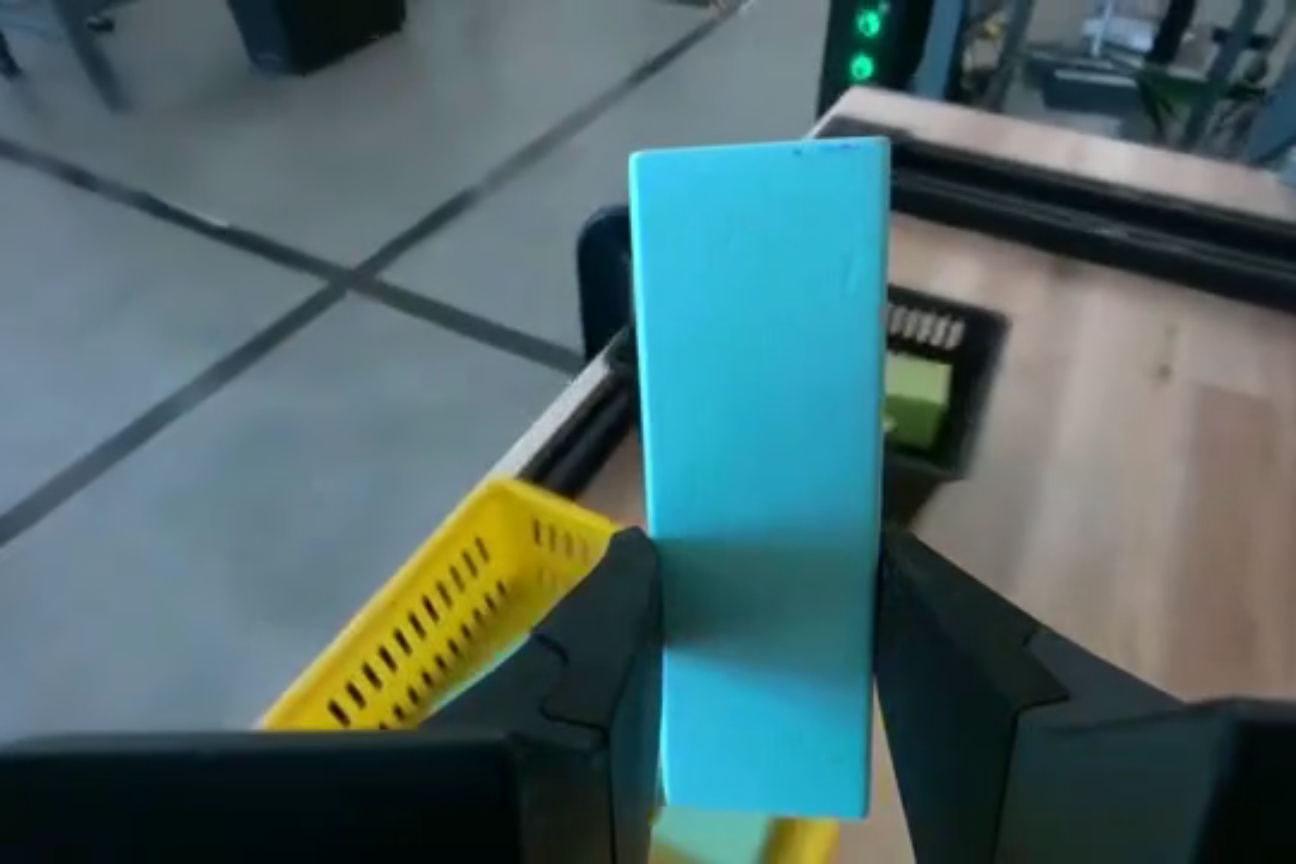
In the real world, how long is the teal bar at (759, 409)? Probably 87 millimeters.
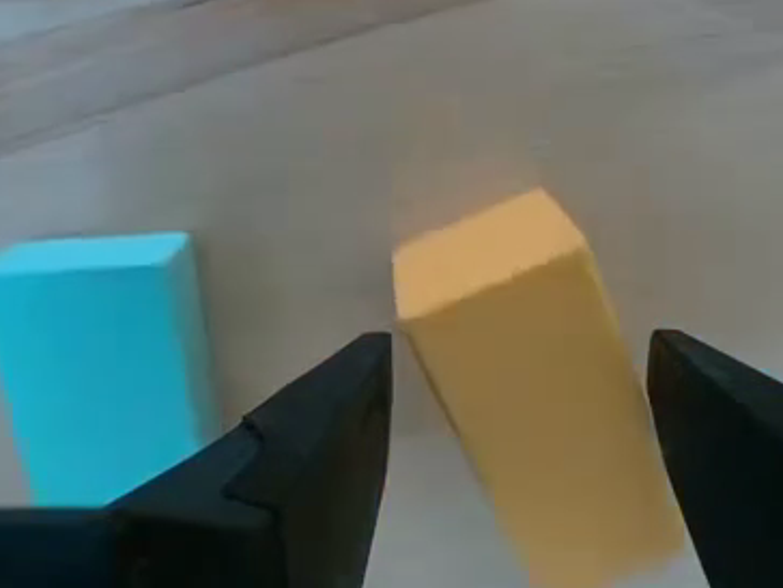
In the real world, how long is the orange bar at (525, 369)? Probably 65 millimeters.
